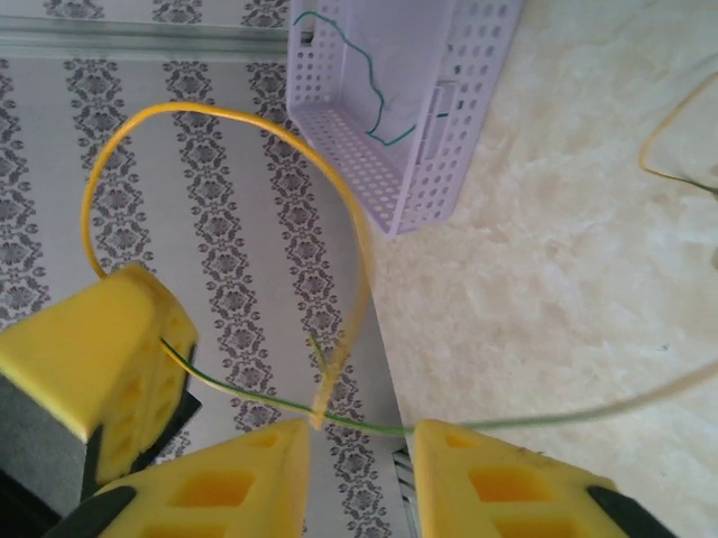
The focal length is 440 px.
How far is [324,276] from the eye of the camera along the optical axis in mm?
746

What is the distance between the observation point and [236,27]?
71.4 cm

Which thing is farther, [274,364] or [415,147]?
[274,364]

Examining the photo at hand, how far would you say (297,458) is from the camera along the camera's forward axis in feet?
0.268

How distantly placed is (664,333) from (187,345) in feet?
1.002

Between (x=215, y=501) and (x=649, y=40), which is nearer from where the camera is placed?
(x=215, y=501)

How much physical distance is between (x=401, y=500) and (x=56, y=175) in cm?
72.5

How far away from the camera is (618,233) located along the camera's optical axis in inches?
12.37

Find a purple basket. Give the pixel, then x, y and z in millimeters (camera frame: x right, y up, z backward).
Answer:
(427, 101), at (55, 138, -351)

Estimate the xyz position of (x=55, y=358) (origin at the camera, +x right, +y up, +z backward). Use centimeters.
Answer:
(-7.4, -2.1, -10.7)

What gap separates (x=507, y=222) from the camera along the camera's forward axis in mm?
410

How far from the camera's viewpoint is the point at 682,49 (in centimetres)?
25.8

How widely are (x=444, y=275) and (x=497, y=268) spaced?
3.55 inches

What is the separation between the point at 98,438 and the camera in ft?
0.364

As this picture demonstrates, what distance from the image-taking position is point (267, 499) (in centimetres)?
6.2

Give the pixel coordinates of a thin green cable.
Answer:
[539,420]

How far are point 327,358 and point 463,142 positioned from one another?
0.433 m

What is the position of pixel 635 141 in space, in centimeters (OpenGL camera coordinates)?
(18.4, 8.8, -29.1)

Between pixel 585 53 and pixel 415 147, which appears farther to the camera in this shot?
pixel 415 147
